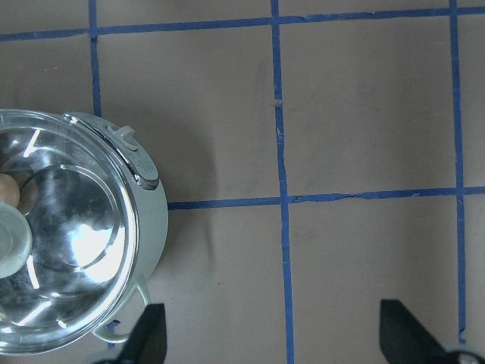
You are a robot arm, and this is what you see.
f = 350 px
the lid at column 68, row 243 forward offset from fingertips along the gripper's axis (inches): 10.7
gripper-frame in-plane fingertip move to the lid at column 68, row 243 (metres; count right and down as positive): -0.230, 0.042
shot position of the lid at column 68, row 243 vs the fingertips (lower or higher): higher
